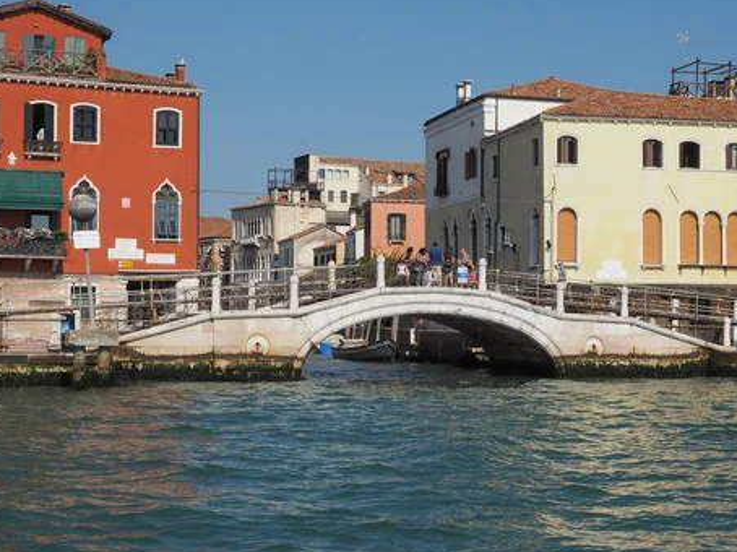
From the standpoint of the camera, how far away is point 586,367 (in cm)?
2933

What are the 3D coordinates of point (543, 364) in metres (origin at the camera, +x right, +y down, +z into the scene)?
(4.21, 2.14, 30.35)

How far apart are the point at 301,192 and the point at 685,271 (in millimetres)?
41727

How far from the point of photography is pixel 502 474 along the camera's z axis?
15606mm

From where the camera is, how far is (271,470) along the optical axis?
1577 cm

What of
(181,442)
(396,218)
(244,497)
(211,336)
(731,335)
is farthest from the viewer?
(396,218)

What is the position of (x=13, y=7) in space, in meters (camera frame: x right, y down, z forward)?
(-9.16, -6.94, 32.78)

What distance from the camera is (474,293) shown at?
28.5 meters

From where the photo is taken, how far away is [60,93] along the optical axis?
1301 inches

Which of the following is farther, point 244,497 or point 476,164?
point 476,164

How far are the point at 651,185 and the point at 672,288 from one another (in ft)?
9.71

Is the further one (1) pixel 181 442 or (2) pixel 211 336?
(2) pixel 211 336

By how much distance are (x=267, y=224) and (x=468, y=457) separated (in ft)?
191

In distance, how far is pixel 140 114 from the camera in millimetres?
33650

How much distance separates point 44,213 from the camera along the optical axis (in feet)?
107

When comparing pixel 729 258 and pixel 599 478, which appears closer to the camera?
pixel 599 478

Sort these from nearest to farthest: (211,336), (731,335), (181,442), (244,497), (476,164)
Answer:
(244,497) → (181,442) → (211,336) → (731,335) → (476,164)

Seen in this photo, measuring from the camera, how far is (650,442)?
18564 millimetres

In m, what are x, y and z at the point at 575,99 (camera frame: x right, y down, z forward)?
(6.35, -5.40, 38.52)

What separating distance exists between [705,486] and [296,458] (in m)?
5.30

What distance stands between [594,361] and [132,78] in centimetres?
1431

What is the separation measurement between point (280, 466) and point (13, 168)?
18942mm

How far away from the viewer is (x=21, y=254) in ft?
105
